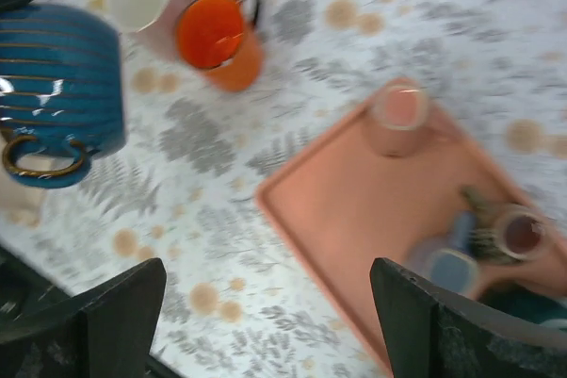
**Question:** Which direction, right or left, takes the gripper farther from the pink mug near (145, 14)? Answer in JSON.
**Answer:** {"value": "right"}

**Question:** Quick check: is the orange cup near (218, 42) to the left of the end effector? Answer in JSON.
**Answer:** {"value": true}

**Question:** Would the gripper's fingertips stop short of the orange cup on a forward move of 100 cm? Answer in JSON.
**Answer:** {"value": false}

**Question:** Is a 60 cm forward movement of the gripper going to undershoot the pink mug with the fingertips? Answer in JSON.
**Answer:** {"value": false}

